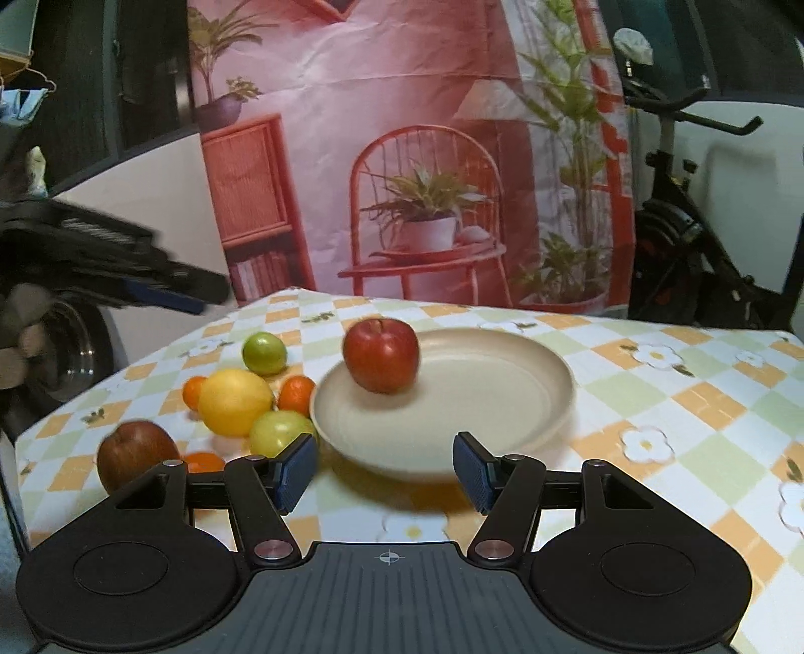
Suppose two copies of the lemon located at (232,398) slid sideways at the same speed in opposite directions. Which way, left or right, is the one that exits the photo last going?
right

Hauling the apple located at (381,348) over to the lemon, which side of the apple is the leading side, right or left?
left

